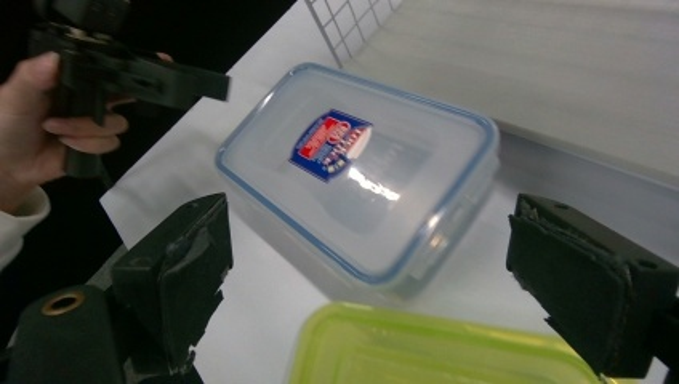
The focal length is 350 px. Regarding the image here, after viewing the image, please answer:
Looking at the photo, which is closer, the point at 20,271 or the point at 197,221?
the point at 197,221

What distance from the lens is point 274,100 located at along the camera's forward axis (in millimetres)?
295

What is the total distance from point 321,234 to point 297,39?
339mm

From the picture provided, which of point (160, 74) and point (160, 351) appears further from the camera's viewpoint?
point (160, 74)

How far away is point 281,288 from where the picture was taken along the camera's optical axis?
278mm

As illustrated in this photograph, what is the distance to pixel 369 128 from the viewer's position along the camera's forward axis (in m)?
0.230

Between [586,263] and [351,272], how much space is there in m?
0.130

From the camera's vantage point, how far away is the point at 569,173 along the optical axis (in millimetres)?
234

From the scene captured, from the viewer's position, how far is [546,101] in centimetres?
25.3

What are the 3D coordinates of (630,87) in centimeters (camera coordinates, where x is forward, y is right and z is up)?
(23.3, 19.6, 7.0)

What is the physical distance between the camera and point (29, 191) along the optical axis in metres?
0.282

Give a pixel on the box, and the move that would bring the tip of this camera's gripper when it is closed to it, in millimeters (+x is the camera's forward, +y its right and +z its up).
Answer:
[361, 178], offset (100, 5, 15)

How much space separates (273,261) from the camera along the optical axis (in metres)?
0.294

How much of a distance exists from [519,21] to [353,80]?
0.164 metres

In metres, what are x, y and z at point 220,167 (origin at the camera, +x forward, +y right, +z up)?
(0.279, -0.095, 0.020)

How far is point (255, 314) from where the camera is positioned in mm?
275

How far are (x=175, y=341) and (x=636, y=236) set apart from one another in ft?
0.804

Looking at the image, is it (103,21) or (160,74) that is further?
(103,21)
